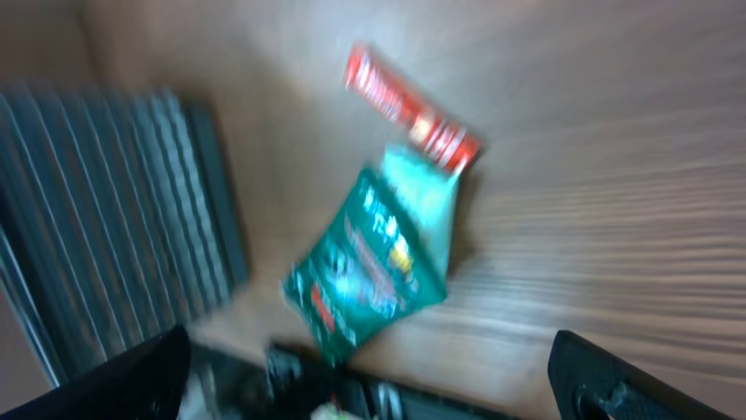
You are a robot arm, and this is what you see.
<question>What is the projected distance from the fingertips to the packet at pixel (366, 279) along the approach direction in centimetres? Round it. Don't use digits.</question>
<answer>Twenty-five centimetres</answer>
